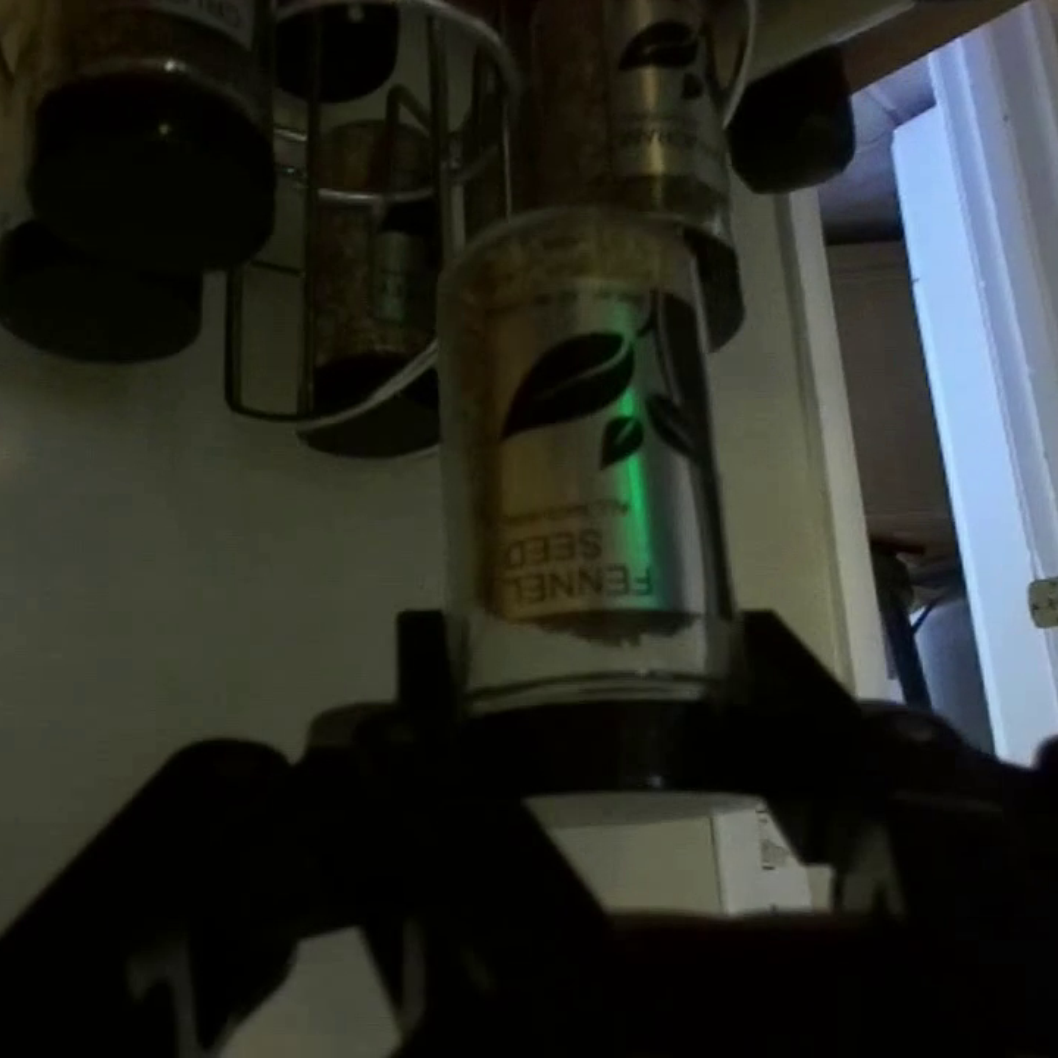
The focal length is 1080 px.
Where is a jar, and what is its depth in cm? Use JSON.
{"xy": [146, 85], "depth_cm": 18.3}
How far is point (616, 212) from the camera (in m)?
0.160
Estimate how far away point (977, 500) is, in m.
1.270
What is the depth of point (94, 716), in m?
0.277
